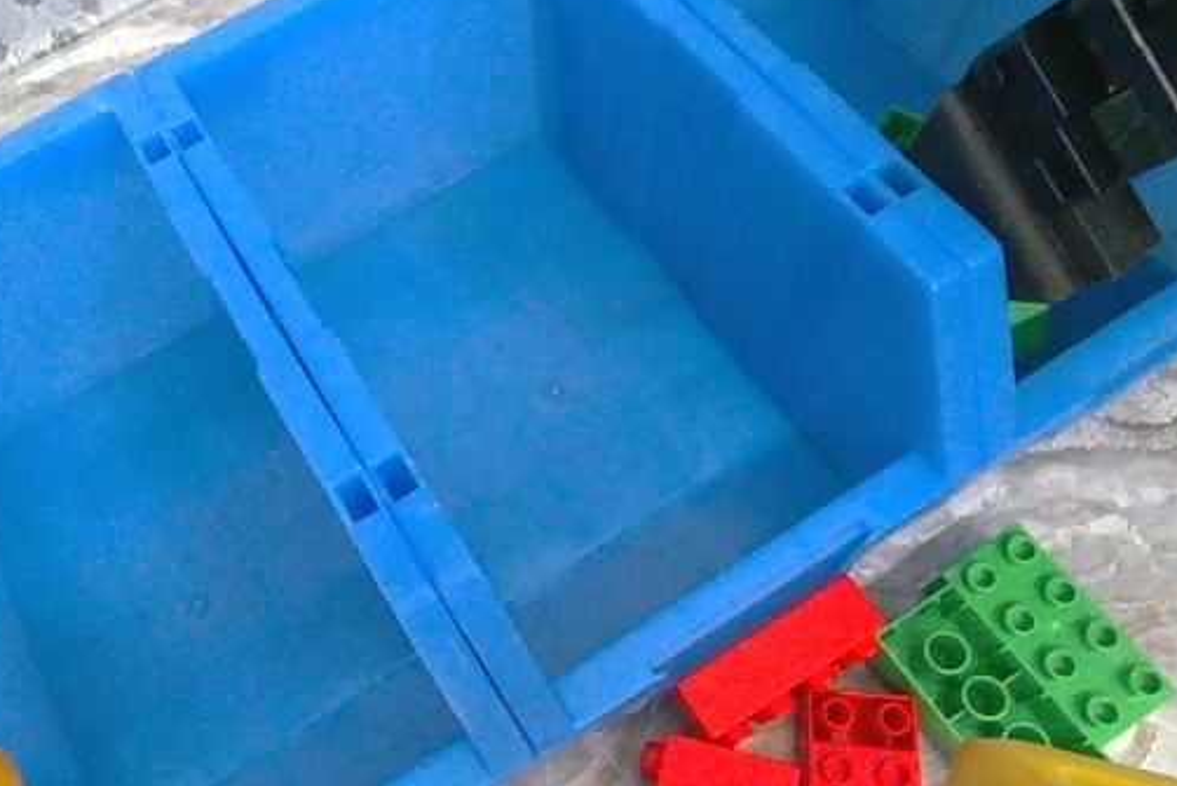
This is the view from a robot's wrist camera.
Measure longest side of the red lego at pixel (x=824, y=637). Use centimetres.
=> ~6.4 cm
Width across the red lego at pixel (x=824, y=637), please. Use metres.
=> ~0.019 m
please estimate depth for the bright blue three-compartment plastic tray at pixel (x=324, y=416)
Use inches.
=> ~9.1 in
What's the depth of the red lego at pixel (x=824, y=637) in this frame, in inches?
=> ~10.8 in
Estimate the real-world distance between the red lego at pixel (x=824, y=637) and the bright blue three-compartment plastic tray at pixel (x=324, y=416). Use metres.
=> ~0.162 m
